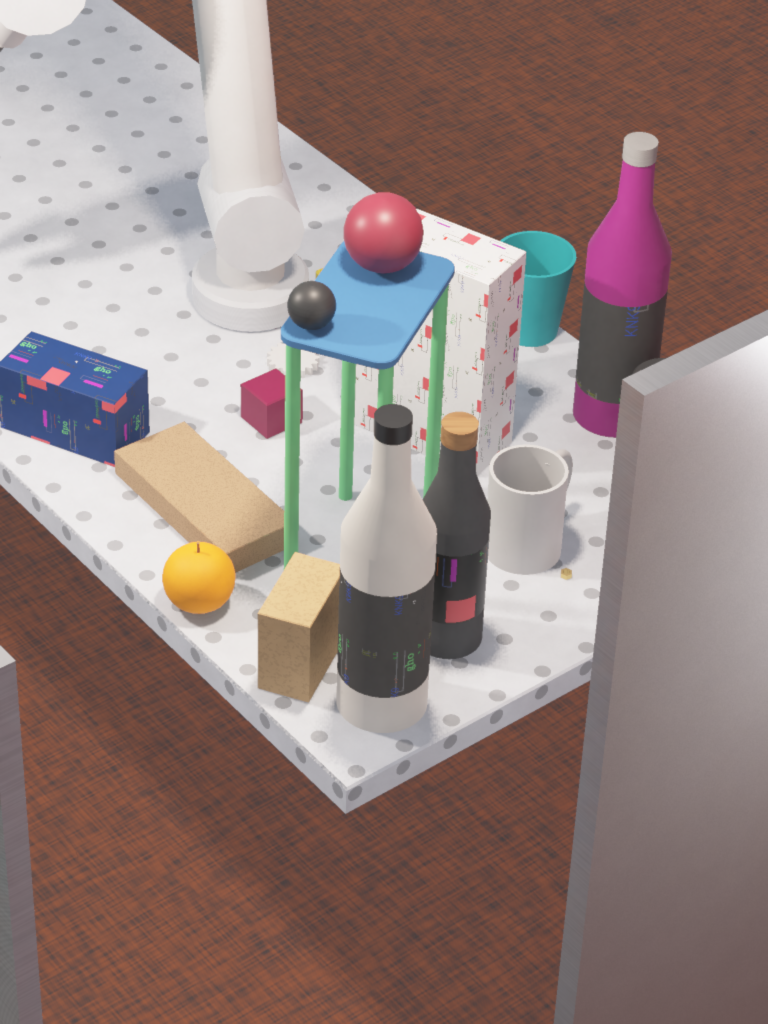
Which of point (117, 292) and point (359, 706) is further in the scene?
point (117, 292)

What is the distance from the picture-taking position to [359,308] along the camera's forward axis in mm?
2269

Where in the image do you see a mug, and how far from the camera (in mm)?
[527, 507], 2389 mm

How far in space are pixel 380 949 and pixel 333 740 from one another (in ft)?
3.30

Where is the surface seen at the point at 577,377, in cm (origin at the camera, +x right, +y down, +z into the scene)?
(18.0, -12.5, 258.5)

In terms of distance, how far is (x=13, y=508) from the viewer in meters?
3.82

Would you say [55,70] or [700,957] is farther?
[55,70]

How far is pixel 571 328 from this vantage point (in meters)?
4.18

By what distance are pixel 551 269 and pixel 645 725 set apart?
89.5cm

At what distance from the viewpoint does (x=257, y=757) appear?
3462mm

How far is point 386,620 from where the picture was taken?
2.20 metres

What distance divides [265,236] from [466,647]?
0.51m

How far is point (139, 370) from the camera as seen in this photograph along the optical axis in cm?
252.7

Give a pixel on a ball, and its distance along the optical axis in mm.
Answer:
(383,232), 2261 mm

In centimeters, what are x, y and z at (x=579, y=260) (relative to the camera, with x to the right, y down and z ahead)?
(30.4, -39.1, 431.7)

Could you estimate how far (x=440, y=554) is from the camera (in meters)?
2.28

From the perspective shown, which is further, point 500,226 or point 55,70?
point 500,226

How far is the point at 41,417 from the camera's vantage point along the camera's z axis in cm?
254.1

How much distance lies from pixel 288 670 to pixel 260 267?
1.715ft
